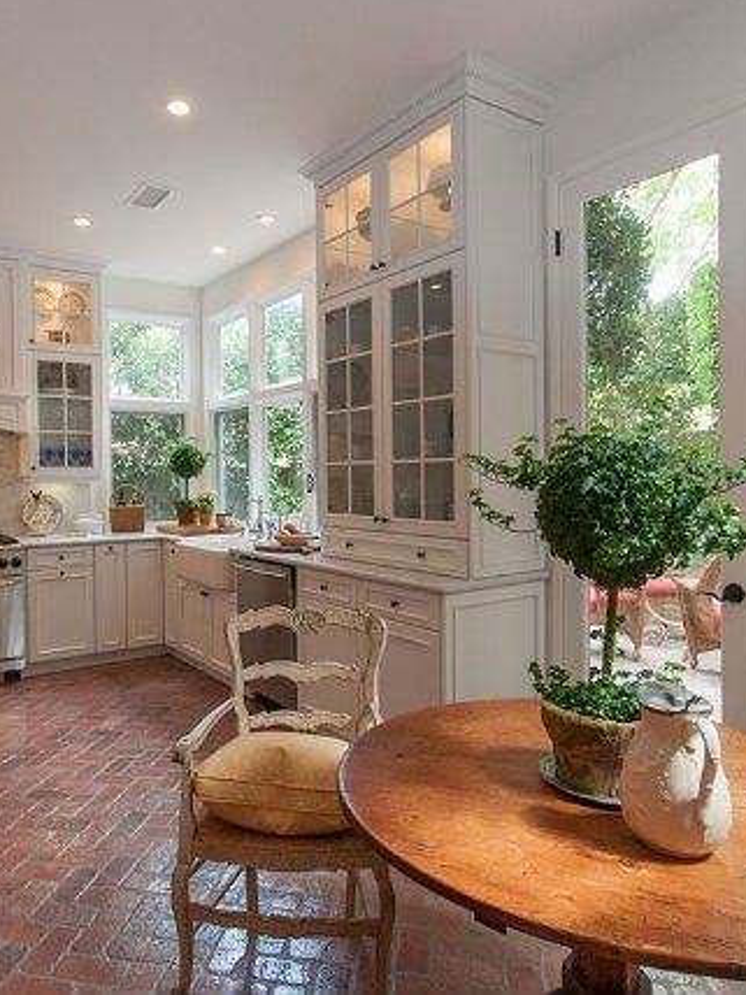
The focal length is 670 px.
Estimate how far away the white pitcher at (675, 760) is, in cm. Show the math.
Edge pixels: (676, 682), (676, 858)
True size ~ 26.7 cm
Size in the image = 858 - 682 = 176 px
Distance = focal length * true size / size in the image = 670 * 26.7 / 176 = 101.6 cm
